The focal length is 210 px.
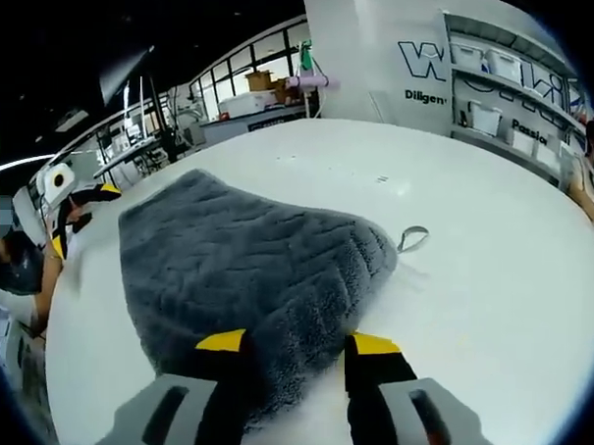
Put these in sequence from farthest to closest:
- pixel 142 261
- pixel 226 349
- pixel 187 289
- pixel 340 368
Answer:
1. pixel 142 261
2. pixel 187 289
3. pixel 340 368
4. pixel 226 349

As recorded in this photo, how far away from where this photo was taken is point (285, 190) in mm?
300

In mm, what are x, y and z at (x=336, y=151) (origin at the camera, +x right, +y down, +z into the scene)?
(86, -159, 436)

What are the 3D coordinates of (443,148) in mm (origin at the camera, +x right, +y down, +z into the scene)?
(411, -217, 451)

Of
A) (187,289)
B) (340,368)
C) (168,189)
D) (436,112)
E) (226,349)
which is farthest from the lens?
(436,112)

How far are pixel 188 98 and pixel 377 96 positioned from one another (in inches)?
159.33

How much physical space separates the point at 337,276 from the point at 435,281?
0.320 ft

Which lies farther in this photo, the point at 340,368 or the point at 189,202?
the point at 189,202

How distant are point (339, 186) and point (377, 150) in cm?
21.5

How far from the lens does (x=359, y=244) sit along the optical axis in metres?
0.121

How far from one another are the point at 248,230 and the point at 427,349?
16.1cm

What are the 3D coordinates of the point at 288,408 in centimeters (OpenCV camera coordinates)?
(-0.5, 9.8, 7.6)

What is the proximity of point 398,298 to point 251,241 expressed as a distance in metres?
0.119

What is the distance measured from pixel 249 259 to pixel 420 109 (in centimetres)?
251.1

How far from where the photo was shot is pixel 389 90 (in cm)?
182.0

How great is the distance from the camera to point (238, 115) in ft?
6.476

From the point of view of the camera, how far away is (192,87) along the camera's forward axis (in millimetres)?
4498

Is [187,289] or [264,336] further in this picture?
[187,289]

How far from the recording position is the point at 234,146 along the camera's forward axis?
25.15 inches

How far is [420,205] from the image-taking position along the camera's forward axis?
22.9 cm

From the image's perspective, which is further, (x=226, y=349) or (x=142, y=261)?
(x=142, y=261)

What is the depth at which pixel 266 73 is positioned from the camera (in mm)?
2157

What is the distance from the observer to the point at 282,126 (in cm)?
85.8
